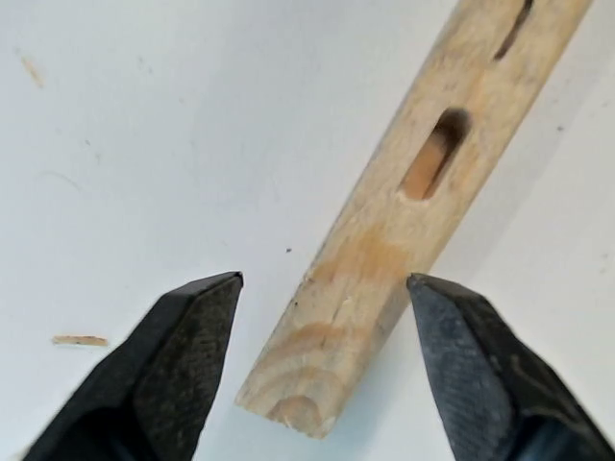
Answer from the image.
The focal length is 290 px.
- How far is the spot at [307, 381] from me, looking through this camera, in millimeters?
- About 98 millimeters from the camera.
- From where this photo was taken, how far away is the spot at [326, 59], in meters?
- About 0.110 meters.
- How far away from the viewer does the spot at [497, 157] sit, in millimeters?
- Looks like 94 millimeters.
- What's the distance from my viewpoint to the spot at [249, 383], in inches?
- Looks like 3.9 inches.
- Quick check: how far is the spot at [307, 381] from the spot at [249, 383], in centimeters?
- Approximately 2.0 centimeters.
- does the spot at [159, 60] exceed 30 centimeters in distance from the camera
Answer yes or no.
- no
